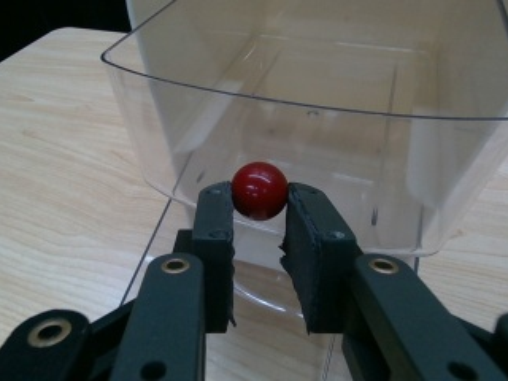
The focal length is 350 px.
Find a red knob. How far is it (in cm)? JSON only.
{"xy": [259, 189], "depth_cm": 10.6}
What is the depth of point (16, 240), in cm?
27.4
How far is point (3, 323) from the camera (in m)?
0.229
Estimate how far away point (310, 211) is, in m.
0.087
